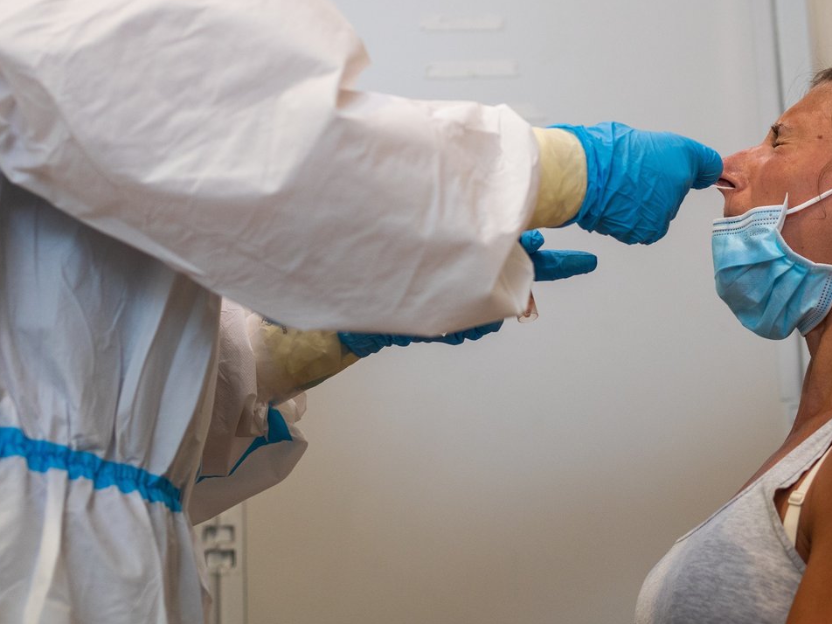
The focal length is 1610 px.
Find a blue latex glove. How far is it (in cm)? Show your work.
Location: (637, 179)
Opposite edges: (584, 190), (722, 163)
Span in pixels = √((722 - 584)² + (190 - 163)²) = 141 px
Actual span ≈ 10.1 cm
Depth = focal length × actual span / span in pixels = 1610 × 10.1 / 141 = 115.3 cm
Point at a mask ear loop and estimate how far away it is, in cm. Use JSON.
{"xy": [821, 199], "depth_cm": 131.5}
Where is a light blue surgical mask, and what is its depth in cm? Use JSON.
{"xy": [775, 271], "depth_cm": 130.9}
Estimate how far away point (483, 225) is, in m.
1.03
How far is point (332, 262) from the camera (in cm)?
100.8
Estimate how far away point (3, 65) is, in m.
0.97
